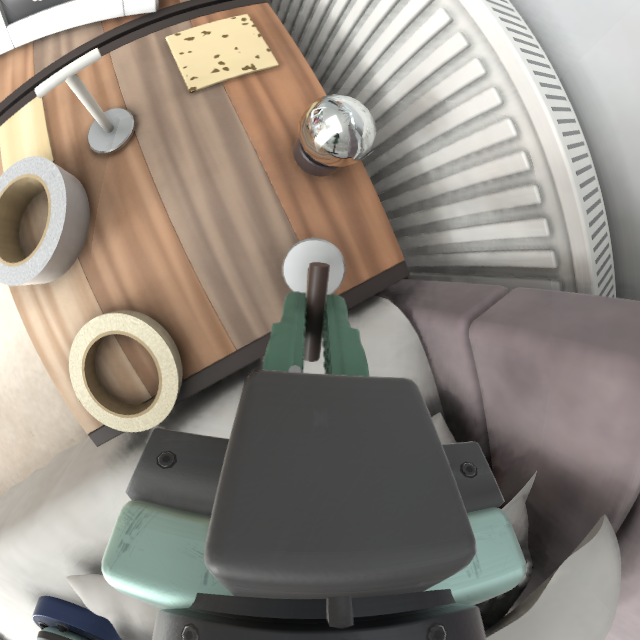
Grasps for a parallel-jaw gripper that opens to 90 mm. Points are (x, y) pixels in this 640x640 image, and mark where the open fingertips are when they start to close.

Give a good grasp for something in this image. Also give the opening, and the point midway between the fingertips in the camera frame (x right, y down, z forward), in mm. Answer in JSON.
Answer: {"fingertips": [[44, 123], [119, 60]], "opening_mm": 74, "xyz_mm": [-179, -172, 119]}

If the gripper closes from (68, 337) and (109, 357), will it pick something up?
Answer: Yes

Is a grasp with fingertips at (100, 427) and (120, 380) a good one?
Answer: Yes

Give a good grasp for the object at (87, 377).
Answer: [[84, 315], [110, 349]]

